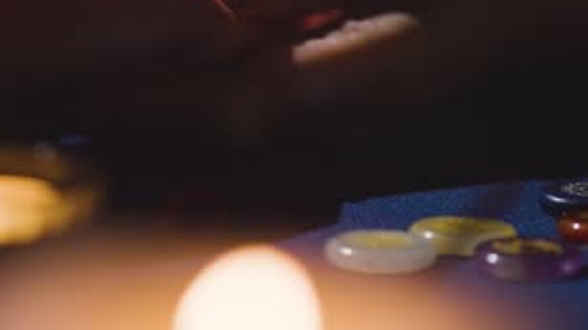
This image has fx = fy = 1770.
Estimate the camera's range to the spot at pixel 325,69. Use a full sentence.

The spot at pixel 325,69 is at a depth of 66.2 centimeters.

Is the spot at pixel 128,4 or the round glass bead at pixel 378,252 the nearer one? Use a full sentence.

Between the spot at pixel 128,4 and the round glass bead at pixel 378,252, the one that comes first in depth is the round glass bead at pixel 378,252.

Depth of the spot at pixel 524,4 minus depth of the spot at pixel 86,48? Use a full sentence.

The distance from the camera to the spot at pixel 524,4 exceeds that to the spot at pixel 86,48 by 15.2 centimeters.

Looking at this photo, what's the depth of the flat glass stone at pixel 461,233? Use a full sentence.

The distance from the camera to the flat glass stone at pixel 461,233 is 52.6 centimeters.

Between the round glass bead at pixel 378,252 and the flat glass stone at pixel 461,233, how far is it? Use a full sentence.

The flat glass stone at pixel 461,233 and the round glass bead at pixel 378,252 are 3.7 centimeters apart.

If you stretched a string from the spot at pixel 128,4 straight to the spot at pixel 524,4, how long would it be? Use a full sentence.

The actual distance between the spot at pixel 128,4 and the spot at pixel 524,4 is close to 22.2 centimeters.

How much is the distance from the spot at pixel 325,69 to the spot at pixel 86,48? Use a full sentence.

The straight-line distance between the spot at pixel 325,69 and the spot at pixel 86,48 is 11.6 centimeters.

